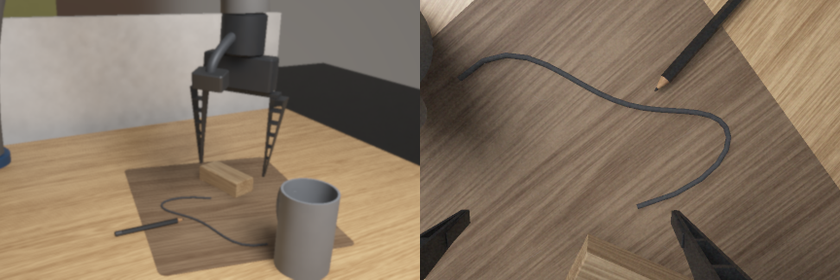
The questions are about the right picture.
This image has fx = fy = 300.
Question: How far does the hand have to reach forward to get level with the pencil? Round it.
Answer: Roughly 7 cm.

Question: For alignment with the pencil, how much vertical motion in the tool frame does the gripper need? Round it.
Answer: Moving 10 cm up aligns it.

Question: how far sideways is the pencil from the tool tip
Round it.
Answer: My estimate is 9 cm right.

